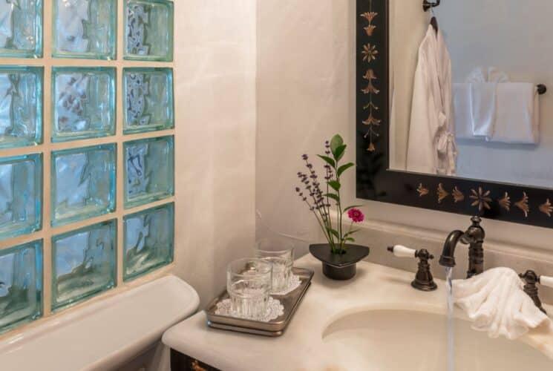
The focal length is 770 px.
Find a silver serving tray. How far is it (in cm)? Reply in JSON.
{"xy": [257, 325], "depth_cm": 135.6}
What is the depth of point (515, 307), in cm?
137.1
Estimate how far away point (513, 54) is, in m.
1.477
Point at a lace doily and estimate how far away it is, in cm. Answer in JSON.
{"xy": [267, 317], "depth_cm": 138.3}
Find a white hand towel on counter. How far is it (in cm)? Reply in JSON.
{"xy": [498, 303], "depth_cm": 138.5}
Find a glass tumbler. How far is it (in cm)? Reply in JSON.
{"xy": [249, 287], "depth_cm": 143.4}
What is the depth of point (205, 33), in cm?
168.8
